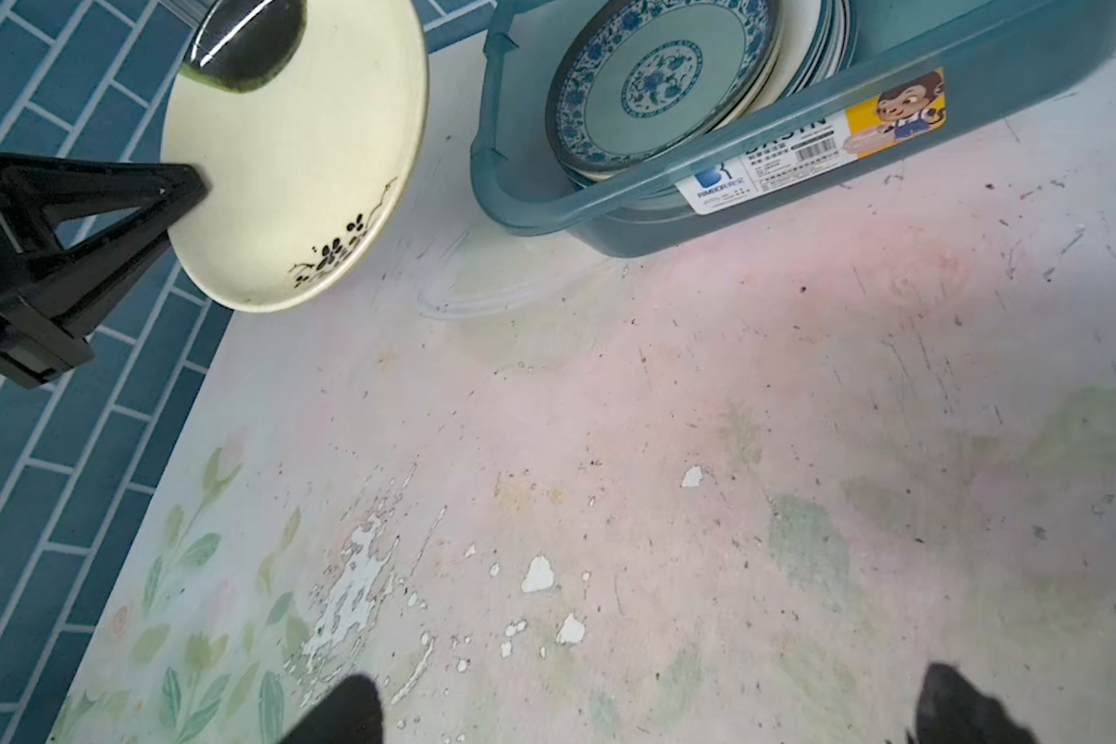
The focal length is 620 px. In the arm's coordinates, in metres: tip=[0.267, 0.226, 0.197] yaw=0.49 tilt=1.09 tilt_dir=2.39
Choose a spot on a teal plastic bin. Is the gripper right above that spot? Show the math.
Teal plastic bin: pixel (985, 80)
Where the gripper would land: (895, 716)
Offset right in the picture: about 0.091 m
Offset up in the picture: about 0.224 m
Picture right, in the arm's axes = (cos(yaw), sin(yaw)) = (cos(0.49), sin(0.49)) = (0.882, 0.471)
Picture up, in the arm's axes = (-sin(yaw), cos(yaw)) = (-0.471, 0.882)
Move = offset right * picture right + offset up * picture up = 0.091 * (0.882, 0.471) + 0.224 * (-0.471, 0.882) = (-0.025, 0.240) m
Target = tip + move = (0.267, 0.226) + (-0.025, 0.240) = (0.242, 0.466) m
Length of the move = sqrt((-0.025)^2 + 0.240^2) = 0.241 m
Lined up (within 0.02 m)? 0.241 >= 0.02, so no
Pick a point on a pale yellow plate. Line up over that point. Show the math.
Pale yellow plate: pixel (301, 129)
Where the gripper would land: (895, 716)
Offset right in the picture: about -0.188 m
Offset up in the picture: about 0.224 m
Picture right, in the arm's axes = (cos(yaw), sin(yaw)) = (cos(0.49), sin(0.49)) = (0.882, 0.471)
Picture up, in the arm's axes = (-sin(yaw), cos(yaw)) = (-0.471, 0.882)
Move = offset right * picture right + offset up * picture up = -0.188 * (0.882, 0.471) + 0.224 * (-0.471, 0.882) = (-0.271, 0.109) m
Target = tip + move = (0.267, 0.226) + (-0.271, 0.109) = (-0.004, 0.335) m
Length of the move = sqrt((-0.271)^2 + 0.109^2) = 0.292 m
Lined up already (within 0.02 m)? 0.292 >= 0.02, so no
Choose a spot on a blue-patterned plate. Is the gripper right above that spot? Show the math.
Blue-patterned plate: pixel (655, 72)
Where the gripper would land: (895, 716)
Offset right in the picture: about -0.065 m
Offset up in the picture: about 0.319 m
Picture right, in the arm's axes = (cos(yaw), sin(yaw)) = (cos(0.49), sin(0.49)) = (0.882, 0.471)
Picture up, in the arm's axes = (-sin(yaw), cos(yaw)) = (-0.471, 0.882)
Move = offset right * picture right + offset up * picture up = -0.065 * (0.882, 0.471) + 0.319 * (-0.471, 0.882) = (-0.208, 0.251) m
Target = tip + move = (0.267, 0.226) + (-0.208, 0.251) = (0.059, 0.477) m
Length of the move = sqrt((-0.208)^2 + 0.251^2) = 0.326 m
Lined up (within 0.02 m)? 0.326 >= 0.02, so no
